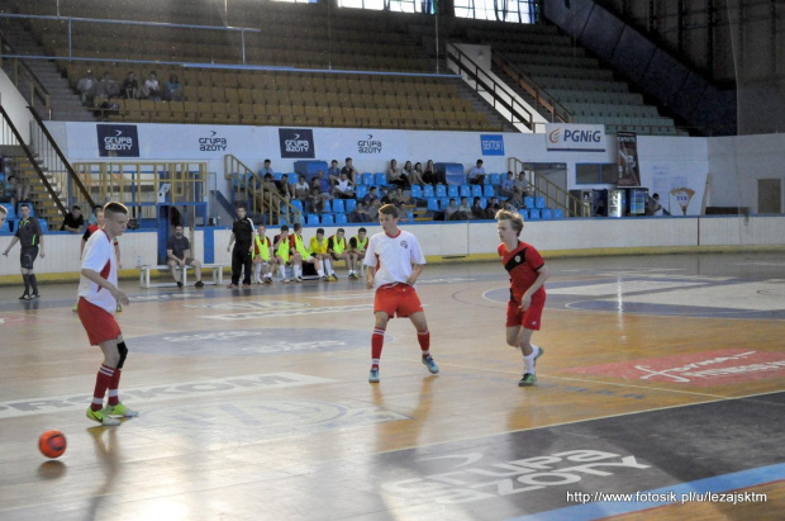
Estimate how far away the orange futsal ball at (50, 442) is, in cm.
805.5
